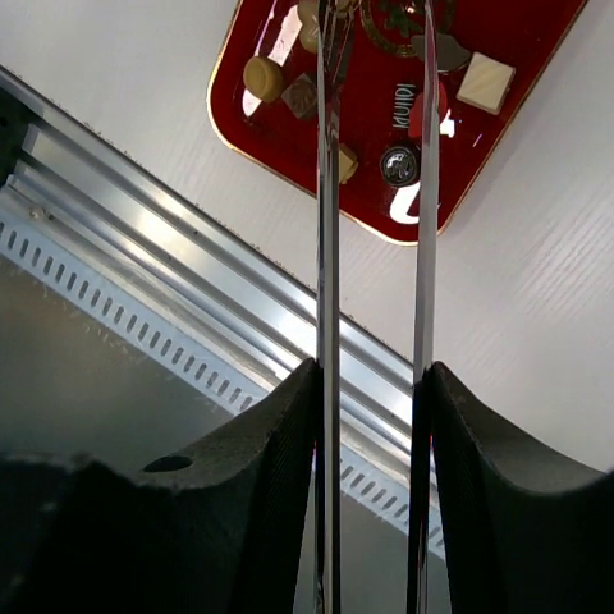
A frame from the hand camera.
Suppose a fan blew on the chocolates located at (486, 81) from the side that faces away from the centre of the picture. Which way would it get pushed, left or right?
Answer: Left
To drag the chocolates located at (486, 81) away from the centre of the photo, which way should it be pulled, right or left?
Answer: Right
